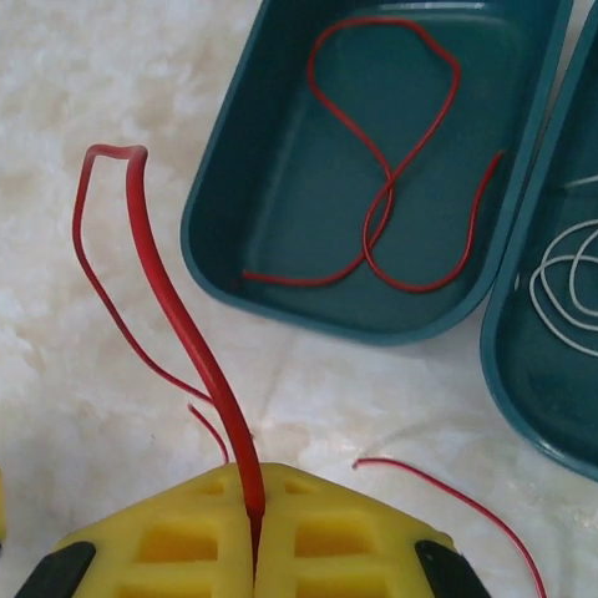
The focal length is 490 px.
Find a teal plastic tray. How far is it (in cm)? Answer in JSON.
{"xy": [285, 187], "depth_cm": 32.9}
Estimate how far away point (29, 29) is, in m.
0.491
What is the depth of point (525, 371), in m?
0.249
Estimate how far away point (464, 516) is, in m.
0.246
